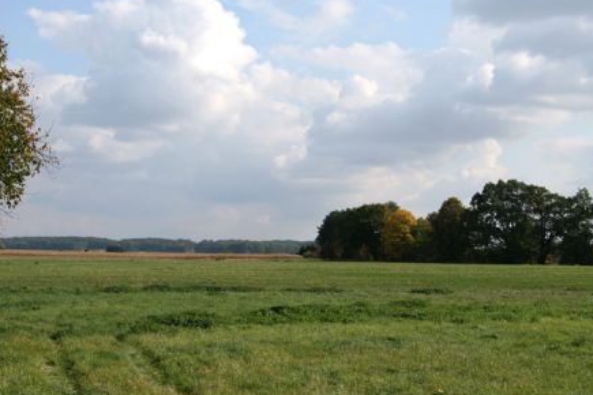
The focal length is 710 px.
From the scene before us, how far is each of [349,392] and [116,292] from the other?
2929 cm

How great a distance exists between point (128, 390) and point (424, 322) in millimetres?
15190

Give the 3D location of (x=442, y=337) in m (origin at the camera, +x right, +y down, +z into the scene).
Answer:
(4.48, 4.30, 21.86)

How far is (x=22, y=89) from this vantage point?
20.8 m

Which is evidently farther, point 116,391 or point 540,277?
point 540,277

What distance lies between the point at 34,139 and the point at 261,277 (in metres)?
40.3

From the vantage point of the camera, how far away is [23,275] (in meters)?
55.7

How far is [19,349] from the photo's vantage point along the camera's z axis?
58.0 ft

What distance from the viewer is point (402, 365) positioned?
1661 cm

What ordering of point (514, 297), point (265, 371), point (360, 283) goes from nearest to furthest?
point (265, 371), point (514, 297), point (360, 283)

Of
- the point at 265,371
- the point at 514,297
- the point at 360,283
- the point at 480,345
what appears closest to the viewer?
the point at 265,371

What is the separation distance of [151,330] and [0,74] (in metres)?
9.16

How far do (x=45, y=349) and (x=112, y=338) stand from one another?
9.11ft

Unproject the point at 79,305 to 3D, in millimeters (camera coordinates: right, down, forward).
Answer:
(-9564, 4783, 30880)

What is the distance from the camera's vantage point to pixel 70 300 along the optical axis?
111 feet

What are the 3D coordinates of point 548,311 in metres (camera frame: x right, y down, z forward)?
(10.50, 4.75, 29.75)

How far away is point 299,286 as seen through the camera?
48.1 m

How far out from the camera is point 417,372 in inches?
622

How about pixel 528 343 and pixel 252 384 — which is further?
pixel 528 343

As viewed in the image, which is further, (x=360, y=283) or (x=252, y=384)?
(x=360, y=283)

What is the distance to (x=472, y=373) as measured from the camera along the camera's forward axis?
15.7 m

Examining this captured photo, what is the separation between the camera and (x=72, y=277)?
55.7 m

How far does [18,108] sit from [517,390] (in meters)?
15.6
